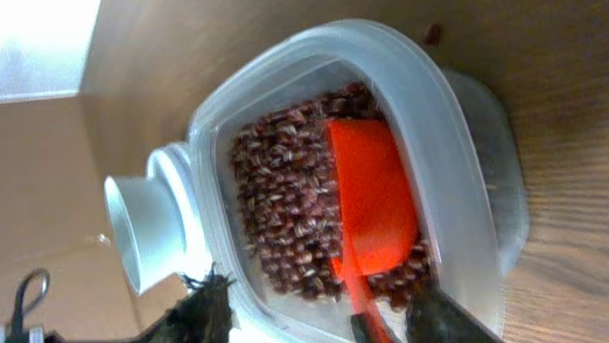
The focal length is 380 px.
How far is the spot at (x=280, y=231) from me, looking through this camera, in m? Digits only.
0.19
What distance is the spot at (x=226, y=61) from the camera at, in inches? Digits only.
12
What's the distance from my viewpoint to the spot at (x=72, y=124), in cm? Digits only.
108
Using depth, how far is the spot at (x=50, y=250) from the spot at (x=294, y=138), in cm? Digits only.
110
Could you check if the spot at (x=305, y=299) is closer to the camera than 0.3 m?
yes
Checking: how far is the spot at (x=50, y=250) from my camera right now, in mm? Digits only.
1024
